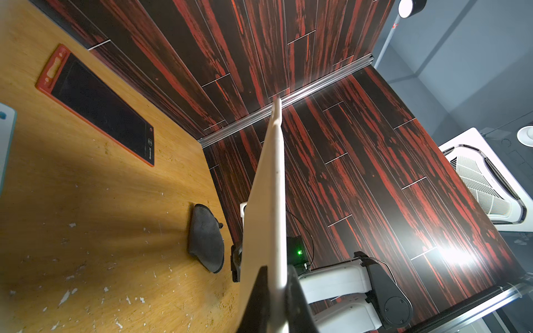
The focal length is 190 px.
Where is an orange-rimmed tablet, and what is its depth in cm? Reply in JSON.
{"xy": [98, 106], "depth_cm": 37.1}
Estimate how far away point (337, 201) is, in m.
0.775
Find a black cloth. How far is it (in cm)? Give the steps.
Pixel: (206, 237)
Edges: (205, 267), (207, 207)
Span in pixels = sqrt((207 - 205)^2 + (267 - 207)^2) = 60 px
True span: about 15.8 cm
Depth = focal length * true span / span in pixels = 190 * 15.8 / 60 = 50.0 cm
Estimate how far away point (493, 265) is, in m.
0.643
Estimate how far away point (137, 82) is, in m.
0.547
